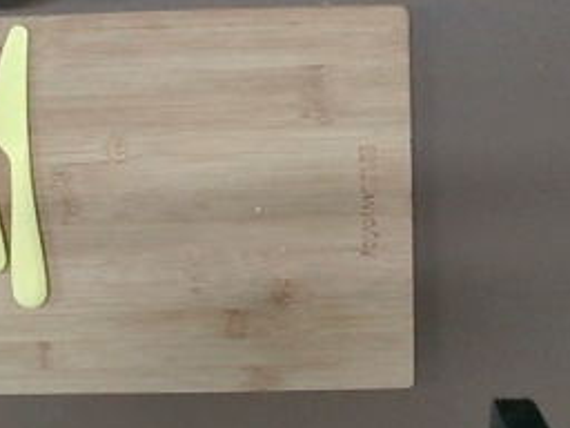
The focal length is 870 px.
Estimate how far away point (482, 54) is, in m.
0.528
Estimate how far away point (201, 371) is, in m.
0.543
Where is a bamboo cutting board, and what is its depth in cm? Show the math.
Position in the image: (154, 199)
Endpoints: (136, 13), (143, 394)
Apparent size = √((143 − 136)² + (394 − 13)²) = 381 px
Physical size ≈ 24.0 cm
Distance = focal length × physical size / apparent size = 870 × 24.0 / 381 = 54.8 cm
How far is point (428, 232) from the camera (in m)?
0.541
